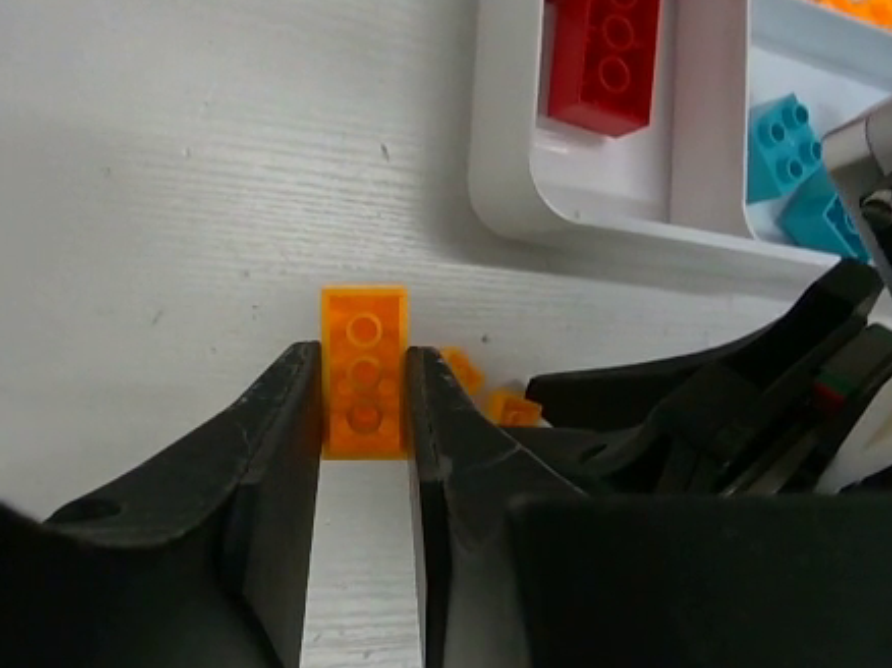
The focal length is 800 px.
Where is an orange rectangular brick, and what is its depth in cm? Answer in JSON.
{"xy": [363, 337], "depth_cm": 14.8}
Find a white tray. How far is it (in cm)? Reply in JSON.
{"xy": [510, 82], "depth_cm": 25.5}
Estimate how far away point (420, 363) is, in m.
0.13
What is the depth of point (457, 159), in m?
0.28
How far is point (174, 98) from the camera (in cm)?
24.2
